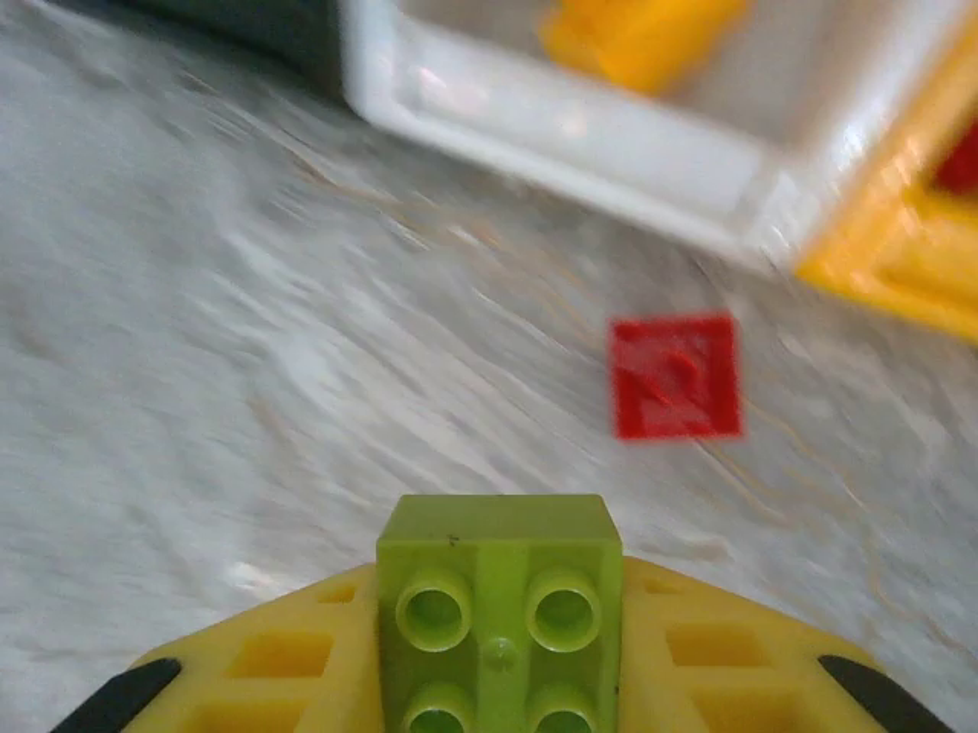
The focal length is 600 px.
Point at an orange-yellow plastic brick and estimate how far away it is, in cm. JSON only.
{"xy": [639, 45], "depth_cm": 14.8}
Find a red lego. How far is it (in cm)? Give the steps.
Location: (674, 365)
Endpoints: (613, 383), (737, 374)
Apparent size = √((737 - 613)² + (383 - 374)²) = 124 px
Physical size ≈ 3.1 cm
Depth = focal length × physical size / apparent size = 600 × 3.1 / 124 = 15.0 cm
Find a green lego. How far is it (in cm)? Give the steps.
Location: (500, 587)
Endpoints: (379, 613), (619, 613)
Apparent size = 619 - 379 = 240 px
Physical size ≈ 3.0 cm
Depth = focal length × physical size / apparent size = 600 × 3.0 / 240 = 7.5 cm
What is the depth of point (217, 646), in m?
0.066
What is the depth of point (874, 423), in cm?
16.6
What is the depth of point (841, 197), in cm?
12.6
